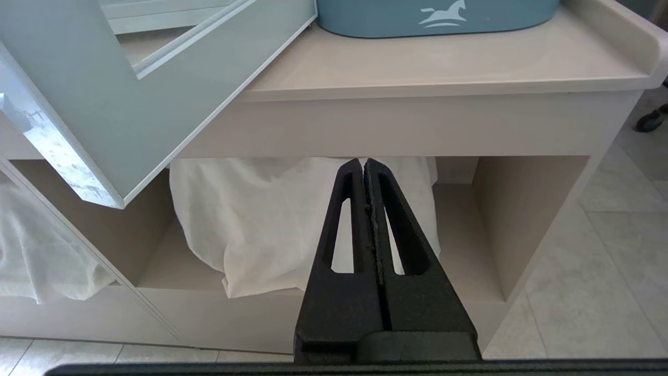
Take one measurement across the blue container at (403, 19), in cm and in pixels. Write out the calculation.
Physical size ~ 29.9 cm
Opposite edges: (318, 19), (550, 19)
Apparent size = 550 - 318 = 232 px
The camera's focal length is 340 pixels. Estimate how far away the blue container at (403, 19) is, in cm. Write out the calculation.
Distance = focal length * physical size / apparent size = 340 * 29.9 / 232 = 43.8 cm
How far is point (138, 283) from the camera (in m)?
0.788
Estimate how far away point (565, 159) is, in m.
0.467
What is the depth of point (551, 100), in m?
0.352
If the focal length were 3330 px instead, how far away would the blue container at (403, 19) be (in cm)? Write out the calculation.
Distance = focal length * physical size / apparent size = 3330 * 29.9 / 232 = 429.2 cm
